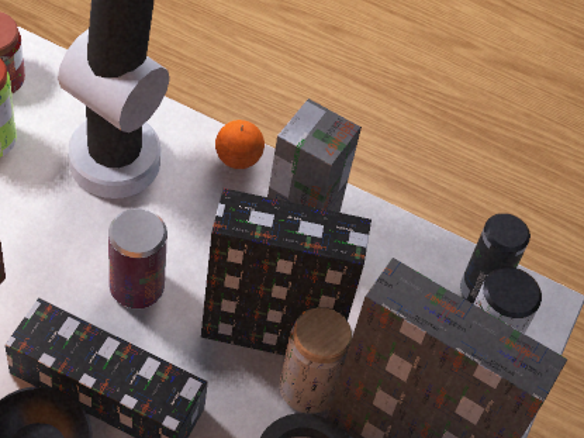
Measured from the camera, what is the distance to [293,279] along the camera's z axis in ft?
4.243

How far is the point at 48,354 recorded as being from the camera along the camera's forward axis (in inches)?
52.07

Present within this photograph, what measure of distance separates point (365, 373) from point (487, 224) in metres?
0.254

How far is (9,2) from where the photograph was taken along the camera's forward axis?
275.1 cm

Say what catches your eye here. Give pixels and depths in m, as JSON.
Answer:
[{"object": "box", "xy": [277, 268], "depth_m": 1.281}, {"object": "jar", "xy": [314, 359], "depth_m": 1.290}]

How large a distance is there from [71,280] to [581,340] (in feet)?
4.206

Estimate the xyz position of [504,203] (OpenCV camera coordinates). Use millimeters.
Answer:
(446, -33, 2585)

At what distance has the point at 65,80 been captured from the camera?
1406 millimetres

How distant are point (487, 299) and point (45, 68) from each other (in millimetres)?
678

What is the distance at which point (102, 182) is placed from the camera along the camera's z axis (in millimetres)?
1500

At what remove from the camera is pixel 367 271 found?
4.956 feet

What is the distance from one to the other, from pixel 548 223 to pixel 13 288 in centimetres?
142.2

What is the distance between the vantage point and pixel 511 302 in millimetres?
1364

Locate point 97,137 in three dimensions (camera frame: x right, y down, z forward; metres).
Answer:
(-0.235, -0.099, 1.468)

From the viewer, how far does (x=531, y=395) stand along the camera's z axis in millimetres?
1125
